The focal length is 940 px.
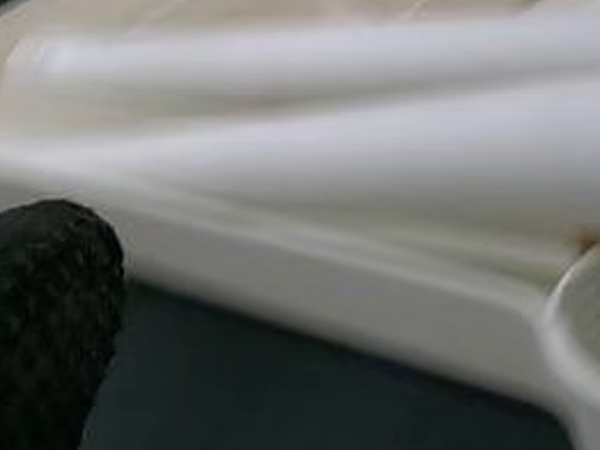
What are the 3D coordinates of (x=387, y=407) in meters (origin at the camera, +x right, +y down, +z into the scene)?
(0.022, 0.045, 0.238)

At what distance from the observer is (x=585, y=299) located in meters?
0.19

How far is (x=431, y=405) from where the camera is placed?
0.23 m

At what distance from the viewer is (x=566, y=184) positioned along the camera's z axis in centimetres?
18.9

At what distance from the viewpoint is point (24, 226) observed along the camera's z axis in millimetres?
89

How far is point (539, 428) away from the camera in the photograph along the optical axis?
21.4cm

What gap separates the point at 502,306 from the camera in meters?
0.21

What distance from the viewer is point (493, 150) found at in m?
0.20

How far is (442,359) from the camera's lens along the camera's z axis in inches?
9.17

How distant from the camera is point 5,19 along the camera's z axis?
0.49 metres
